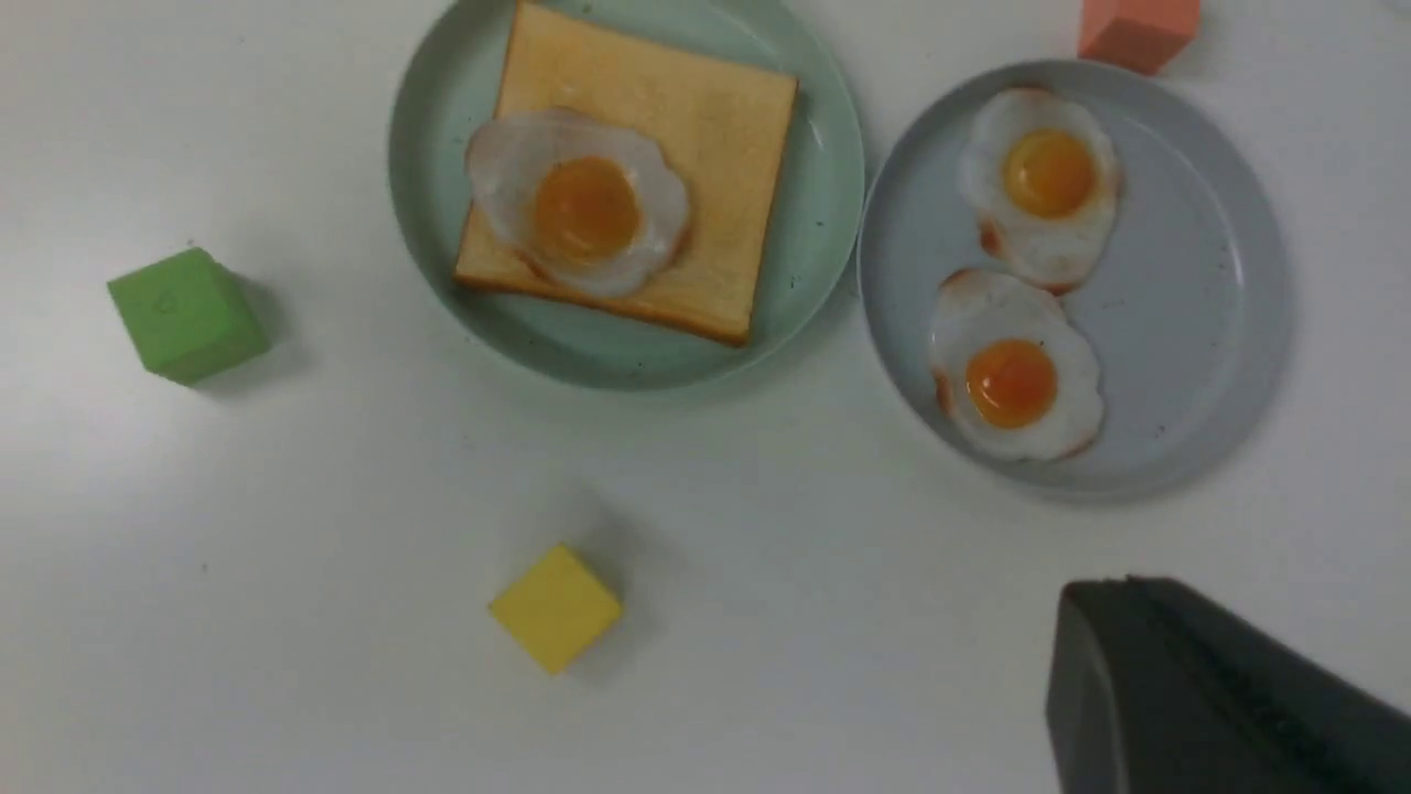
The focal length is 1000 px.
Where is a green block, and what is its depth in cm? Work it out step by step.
Pixel: (186, 314)
Opposite edges: (164, 259), (217, 374)
Span in pixels = √((217 − 164)² + (374 − 259)²) = 127 px
Real span ≈ 4.6 cm
Distance from the camera = focal length × real span ÷ span in pixels = 1000 × 4.6 ÷ 127 = 36.2 cm
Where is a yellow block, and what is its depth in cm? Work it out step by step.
Pixel: (553, 605)
Opposite edges: (519, 644), (594, 573)
Span in pixels = √((594 − 519)² + (644 − 573)²) = 103 px
Real span ≈ 3.6 cm
Distance from the camera = focal length × real span ÷ span in pixels = 1000 × 3.6 ÷ 103 = 35.0 cm
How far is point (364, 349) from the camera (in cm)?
38.9
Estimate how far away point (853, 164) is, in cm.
40.7
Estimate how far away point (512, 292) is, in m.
0.39
